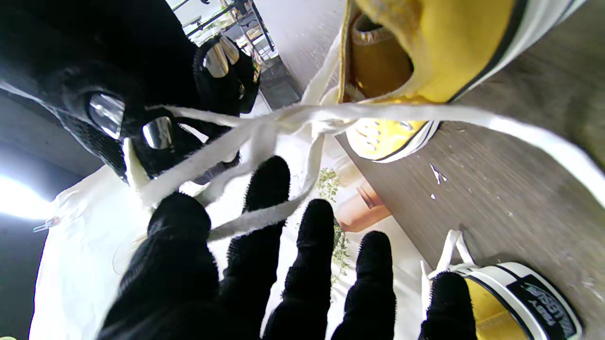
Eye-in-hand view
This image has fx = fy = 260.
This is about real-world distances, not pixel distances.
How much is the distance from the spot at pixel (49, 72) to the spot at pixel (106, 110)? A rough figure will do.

Approx. 2 centimeters

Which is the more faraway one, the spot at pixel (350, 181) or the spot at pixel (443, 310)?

The spot at pixel (350, 181)

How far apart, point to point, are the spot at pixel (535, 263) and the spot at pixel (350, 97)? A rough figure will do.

Approx. 17 centimeters

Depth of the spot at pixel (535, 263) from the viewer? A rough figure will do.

Approx. 17 centimeters

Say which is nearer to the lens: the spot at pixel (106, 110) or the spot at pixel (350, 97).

The spot at pixel (106, 110)

